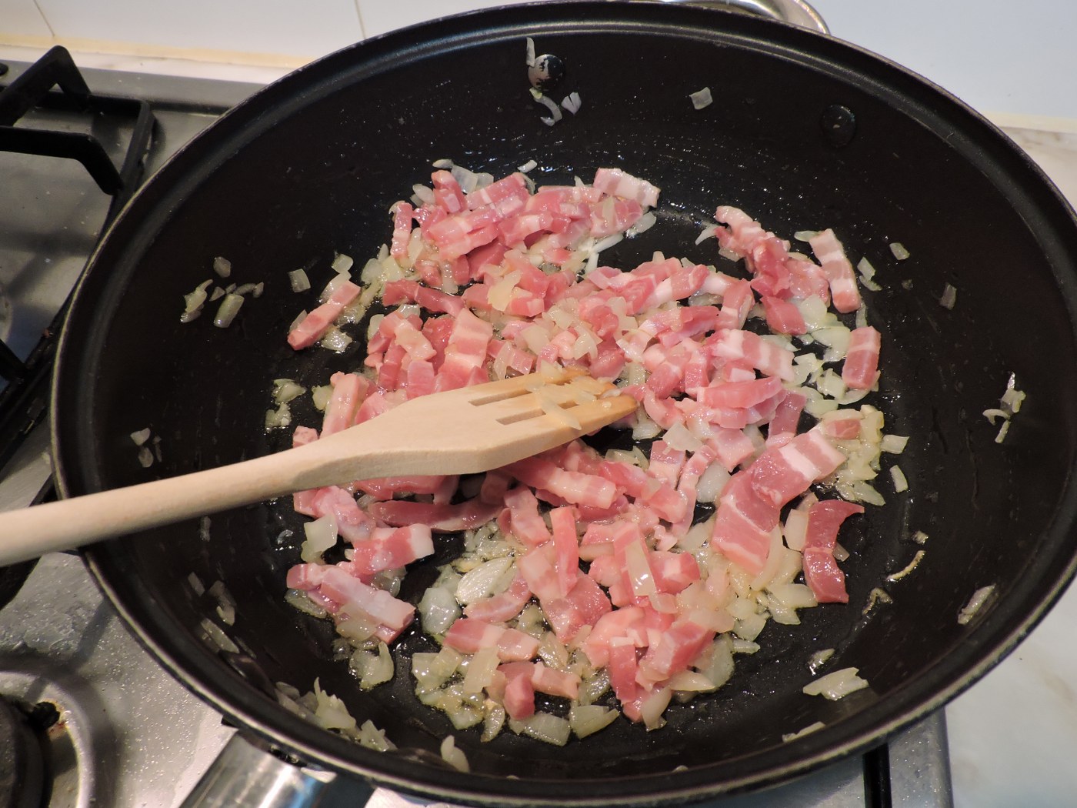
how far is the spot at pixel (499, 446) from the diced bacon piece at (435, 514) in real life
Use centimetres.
3.8 centimetres
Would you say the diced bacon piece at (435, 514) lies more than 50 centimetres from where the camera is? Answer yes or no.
no
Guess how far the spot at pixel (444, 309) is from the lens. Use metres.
0.278 metres
